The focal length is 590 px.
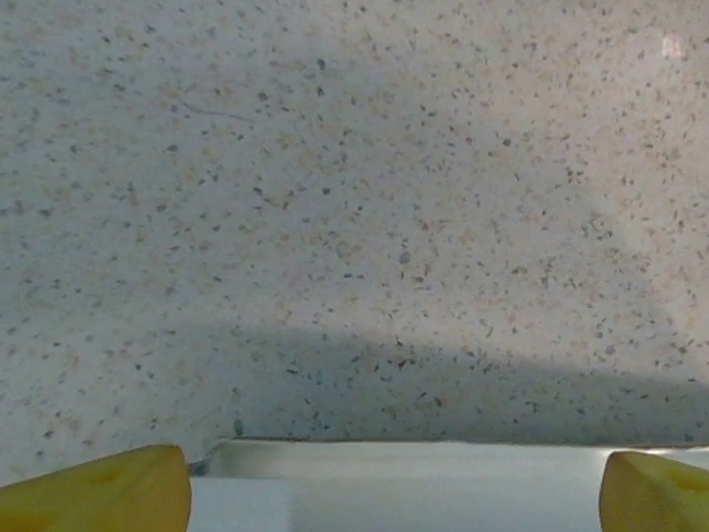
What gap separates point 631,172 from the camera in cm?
23.0

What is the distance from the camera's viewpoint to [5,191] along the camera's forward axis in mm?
220

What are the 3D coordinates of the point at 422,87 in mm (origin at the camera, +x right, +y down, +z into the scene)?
(28, -71, 233)

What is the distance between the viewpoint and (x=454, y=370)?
0.702 ft

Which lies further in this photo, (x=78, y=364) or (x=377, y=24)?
(x=377, y=24)

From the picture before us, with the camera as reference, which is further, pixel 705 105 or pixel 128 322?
pixel 705 105

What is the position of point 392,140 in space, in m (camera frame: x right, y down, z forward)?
(0.015, -0.049, 0.228)

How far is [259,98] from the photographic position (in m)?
0.23

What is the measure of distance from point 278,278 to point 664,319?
5.87 inches

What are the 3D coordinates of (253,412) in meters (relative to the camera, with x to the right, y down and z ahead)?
(-0.036, 0.052, 0.209)

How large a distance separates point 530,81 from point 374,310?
11.3 cm

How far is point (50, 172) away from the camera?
222 millimetres

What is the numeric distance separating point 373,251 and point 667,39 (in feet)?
0.52

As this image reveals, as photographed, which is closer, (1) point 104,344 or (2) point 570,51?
(1) point 104,344

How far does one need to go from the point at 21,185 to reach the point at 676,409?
259 millimetres

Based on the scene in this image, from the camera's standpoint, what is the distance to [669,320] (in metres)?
0.22

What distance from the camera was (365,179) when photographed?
22.6 centimetres

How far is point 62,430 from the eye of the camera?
0.21 m

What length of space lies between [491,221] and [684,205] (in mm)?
80

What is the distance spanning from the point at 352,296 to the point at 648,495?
0.15m

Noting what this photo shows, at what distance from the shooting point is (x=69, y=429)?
0.677 feet
